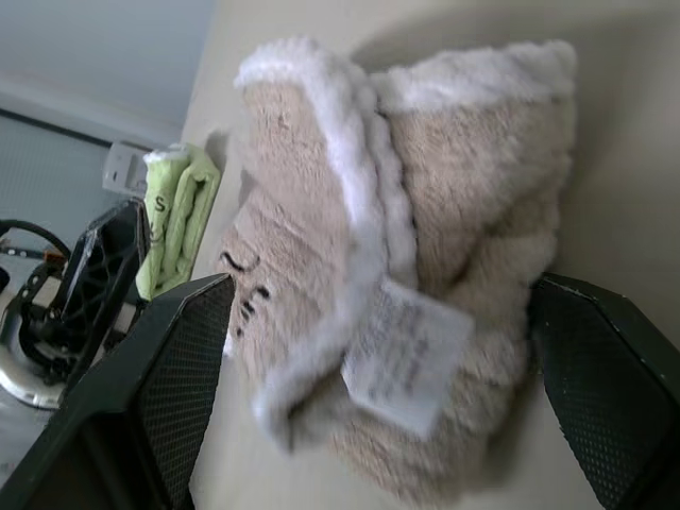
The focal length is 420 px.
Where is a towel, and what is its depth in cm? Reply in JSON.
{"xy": [425, 235], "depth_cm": 8.7}
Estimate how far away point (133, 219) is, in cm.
17.7
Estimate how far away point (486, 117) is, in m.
0.079
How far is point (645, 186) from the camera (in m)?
0.075
